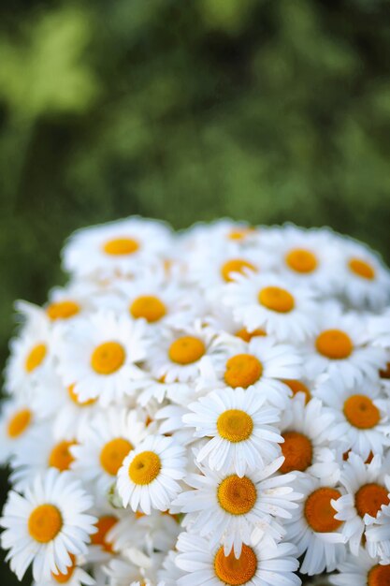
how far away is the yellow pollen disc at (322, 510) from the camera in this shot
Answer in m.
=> Approximately 0.392 meters.
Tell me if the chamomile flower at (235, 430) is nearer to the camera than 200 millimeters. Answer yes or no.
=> No.
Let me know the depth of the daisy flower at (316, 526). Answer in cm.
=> Its depth is about 39.1 centimeters.
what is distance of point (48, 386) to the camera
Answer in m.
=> I'd say 0.474 meters.
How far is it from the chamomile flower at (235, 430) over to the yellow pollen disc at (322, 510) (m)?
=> About 0.051 meters apart.
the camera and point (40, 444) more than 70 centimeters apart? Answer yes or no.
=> No.
